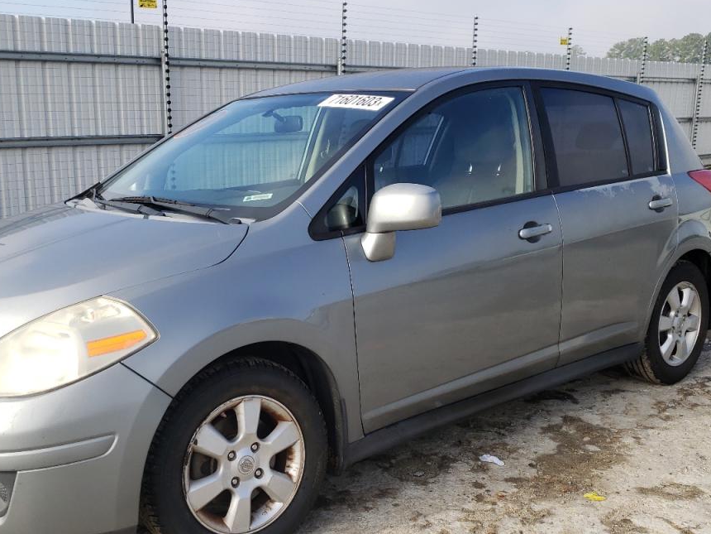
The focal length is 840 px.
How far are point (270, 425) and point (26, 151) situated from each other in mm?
7816

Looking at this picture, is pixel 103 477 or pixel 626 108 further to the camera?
pixel 626 108

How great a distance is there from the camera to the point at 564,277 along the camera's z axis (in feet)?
12.8

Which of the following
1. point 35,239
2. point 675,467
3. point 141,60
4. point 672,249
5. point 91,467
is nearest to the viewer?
point 91,467

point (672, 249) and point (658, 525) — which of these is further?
point (672, 249)

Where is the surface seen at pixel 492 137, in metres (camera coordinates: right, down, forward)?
(0.60, -0.57, 3.78)

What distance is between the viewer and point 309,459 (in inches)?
116

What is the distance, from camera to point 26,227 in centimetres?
325

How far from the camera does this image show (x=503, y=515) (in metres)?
3.25

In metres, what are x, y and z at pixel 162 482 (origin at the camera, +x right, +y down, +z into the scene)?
(-0.60, 0.66, 2.53)

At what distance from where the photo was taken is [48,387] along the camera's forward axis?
93.2 inches

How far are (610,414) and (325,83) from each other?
7.30ft

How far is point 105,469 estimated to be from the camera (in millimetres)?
2418

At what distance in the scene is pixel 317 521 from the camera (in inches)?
125

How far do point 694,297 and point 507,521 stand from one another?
2287mm

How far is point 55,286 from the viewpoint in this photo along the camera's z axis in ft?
8.45

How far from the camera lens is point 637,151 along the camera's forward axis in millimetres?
4562

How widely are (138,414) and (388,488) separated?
4.56 feet

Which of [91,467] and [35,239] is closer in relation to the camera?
[91,467]

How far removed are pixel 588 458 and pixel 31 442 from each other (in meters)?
2.53

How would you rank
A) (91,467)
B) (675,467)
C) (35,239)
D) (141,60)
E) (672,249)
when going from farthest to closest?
(141,60) > (672,249) > (675,467) > (35,239) > (91,467)

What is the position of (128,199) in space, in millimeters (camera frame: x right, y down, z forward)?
(-963, -288, 3517)

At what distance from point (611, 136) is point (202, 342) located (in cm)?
271
